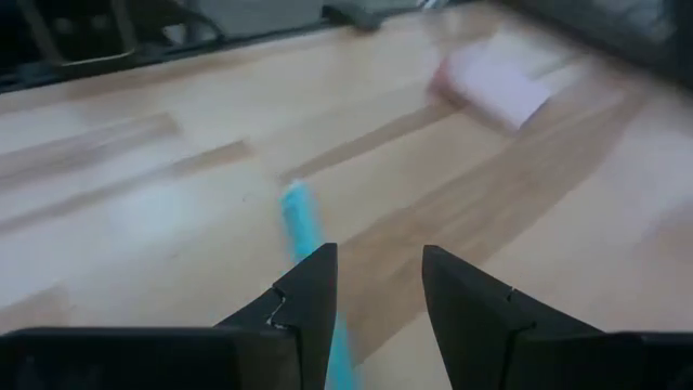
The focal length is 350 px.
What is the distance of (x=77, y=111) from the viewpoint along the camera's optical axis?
19.7cm

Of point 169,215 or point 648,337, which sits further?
point 169,215

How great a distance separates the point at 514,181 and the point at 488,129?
0.166 ft

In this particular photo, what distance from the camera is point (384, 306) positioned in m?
0.148

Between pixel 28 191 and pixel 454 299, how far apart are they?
0.189 metres

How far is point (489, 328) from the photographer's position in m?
0.066

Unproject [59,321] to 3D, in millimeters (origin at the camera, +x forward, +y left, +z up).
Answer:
(125, 104, -45)

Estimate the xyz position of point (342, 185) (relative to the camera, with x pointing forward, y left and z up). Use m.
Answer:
(0.191, 0.003, 0.006)

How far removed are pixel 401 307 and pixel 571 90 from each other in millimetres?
278

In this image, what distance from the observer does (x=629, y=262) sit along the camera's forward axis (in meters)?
0.185

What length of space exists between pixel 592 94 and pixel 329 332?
0.339m

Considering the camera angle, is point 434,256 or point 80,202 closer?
point 434,256

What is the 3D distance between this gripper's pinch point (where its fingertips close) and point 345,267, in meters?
0.052

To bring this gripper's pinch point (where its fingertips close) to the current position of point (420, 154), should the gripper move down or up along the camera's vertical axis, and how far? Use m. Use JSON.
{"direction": "up", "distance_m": 0.045}

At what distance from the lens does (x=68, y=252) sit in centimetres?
14.3

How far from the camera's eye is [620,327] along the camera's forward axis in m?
0.159

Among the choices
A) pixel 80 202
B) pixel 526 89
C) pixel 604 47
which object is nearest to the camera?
pixel 80 202

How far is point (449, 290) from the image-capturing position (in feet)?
0.274

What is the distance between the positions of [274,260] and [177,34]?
7.77 inches

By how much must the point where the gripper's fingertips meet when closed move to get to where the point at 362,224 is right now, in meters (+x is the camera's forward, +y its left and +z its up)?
(0.066, 0.003, 0.005)

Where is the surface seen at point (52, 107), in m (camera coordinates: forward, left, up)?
(0.196, 0.167, 0.051)

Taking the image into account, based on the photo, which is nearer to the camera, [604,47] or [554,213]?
[554,213]

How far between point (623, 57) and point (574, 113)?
0.143 meters

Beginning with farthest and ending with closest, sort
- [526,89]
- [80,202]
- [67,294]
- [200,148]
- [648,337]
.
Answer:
[526,89]
[200,148]
[80,202]
[67,294]
[648,337]

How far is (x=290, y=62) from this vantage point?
0.267 m

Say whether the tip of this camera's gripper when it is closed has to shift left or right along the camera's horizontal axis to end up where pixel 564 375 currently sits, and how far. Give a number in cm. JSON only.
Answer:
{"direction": "right", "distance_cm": 1.9}

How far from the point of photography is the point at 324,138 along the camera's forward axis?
0.215 m
